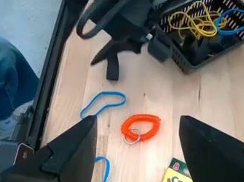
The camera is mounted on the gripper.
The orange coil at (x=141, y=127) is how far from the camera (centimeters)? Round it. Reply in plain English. The distance between the lens and the orange coil at (x=141, y=127) is 36 centimeters.
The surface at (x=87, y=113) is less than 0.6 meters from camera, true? Yes
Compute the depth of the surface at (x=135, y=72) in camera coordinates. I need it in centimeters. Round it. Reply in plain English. The surface at (x=135, y=72) has a depth from the camera of 40 centimeters.
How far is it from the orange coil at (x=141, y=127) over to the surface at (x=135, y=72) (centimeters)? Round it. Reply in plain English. Going straight from the orange coil at (x=141, y=127) to the surface at (x=135, y=72) covers 10 centimeters.
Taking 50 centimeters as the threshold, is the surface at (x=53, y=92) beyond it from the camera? No
